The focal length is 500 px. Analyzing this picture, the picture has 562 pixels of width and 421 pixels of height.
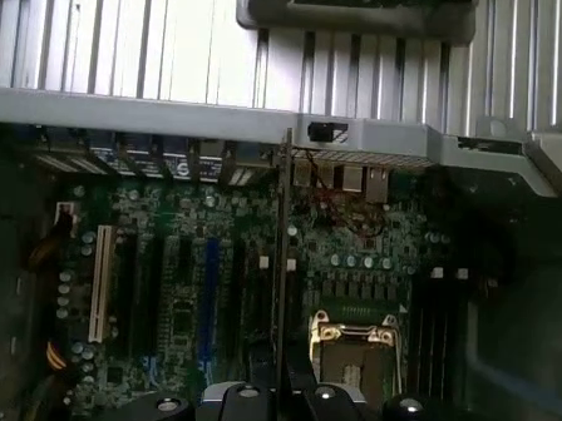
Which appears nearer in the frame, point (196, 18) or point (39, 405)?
point (39, 405)

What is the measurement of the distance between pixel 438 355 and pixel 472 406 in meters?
0.044

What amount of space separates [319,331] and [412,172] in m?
0.145

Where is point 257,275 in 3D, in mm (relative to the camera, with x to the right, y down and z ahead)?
(-18, 50, 383)

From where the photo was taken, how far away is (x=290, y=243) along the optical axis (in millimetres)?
391

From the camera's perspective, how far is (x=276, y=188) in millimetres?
391

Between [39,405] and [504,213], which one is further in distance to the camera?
[504,213]

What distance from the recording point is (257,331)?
1.241 feet

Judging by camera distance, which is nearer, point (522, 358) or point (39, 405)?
point (39, 405)

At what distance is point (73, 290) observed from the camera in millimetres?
359

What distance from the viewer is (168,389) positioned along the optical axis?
0.368 meters

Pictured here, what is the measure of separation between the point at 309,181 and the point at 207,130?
15.9 centimetres

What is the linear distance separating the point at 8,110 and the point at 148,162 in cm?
9.5

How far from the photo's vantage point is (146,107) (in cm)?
23.0

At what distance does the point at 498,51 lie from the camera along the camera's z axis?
0.449 m

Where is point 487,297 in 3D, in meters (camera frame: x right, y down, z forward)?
(0.156, 0.067, 0.389)

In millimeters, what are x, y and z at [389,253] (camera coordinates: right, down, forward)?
(86, 35, 403)

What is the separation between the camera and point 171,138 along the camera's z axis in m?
0.259

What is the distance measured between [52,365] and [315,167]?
236 mm

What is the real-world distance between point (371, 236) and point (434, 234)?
5.1cm

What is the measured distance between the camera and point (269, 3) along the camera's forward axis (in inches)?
15.42

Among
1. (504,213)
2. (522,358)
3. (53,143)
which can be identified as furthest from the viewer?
(504,213)

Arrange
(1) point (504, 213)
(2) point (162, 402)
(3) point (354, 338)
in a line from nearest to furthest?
(2) point (162, 402)
(1) point (504, 213)
(3) point (354, 338)
